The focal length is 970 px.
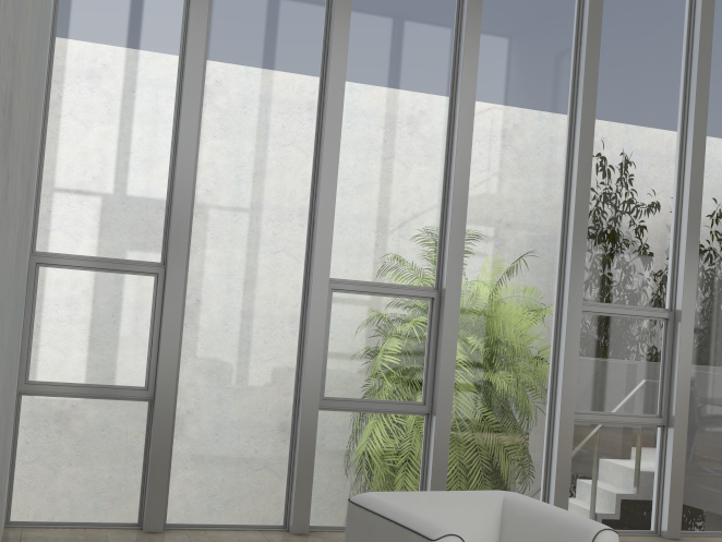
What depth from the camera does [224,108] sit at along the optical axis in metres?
6.10

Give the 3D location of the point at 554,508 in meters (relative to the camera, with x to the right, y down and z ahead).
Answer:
(0.76, 0.93, 3.80)

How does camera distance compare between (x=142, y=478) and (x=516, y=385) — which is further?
(x=516, y=385)

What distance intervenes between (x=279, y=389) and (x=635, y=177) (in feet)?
9.82

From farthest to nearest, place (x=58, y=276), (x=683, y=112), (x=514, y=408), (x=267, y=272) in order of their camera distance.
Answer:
1. (x=683, y=112)
2. (x=514, y=408)
3. (x=267, y=272)
4. (x=58, y=276)

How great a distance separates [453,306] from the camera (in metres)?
6.42

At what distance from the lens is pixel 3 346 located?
3552 millimetres

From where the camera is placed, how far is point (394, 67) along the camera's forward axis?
21.2ft

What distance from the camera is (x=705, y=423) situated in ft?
23.4

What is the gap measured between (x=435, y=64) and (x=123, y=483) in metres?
3.39

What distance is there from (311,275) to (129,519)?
1872mm

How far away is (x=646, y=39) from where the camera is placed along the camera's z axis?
705 centimetres

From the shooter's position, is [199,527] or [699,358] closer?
[199,527]

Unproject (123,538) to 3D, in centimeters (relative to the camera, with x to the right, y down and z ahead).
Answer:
(-138, 156, 561)

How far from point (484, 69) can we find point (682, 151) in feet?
5.40

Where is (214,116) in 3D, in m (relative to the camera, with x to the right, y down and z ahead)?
(-0.92, -0.98, 6.08)

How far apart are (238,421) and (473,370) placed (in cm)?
164

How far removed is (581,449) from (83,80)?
416cm

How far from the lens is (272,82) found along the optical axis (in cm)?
620

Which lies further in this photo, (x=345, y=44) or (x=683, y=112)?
(x=683, y=112)

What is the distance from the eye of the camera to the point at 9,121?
2.66 metres

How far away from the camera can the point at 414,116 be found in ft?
21.3

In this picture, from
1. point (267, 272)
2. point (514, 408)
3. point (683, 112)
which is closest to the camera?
point (267, 272)
